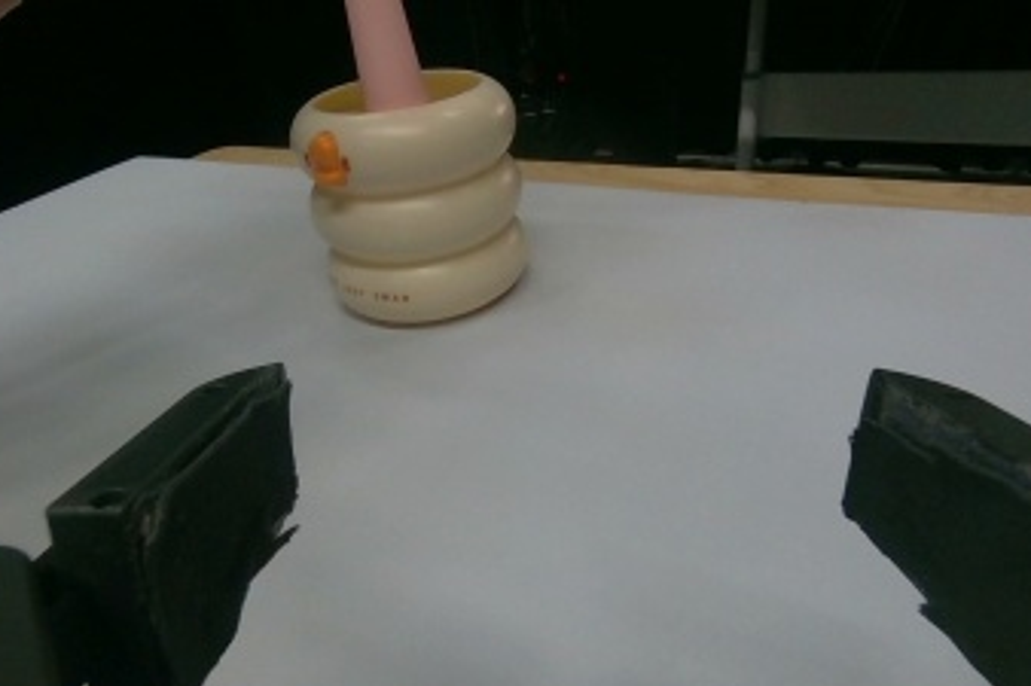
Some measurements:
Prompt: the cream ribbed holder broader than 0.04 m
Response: yes

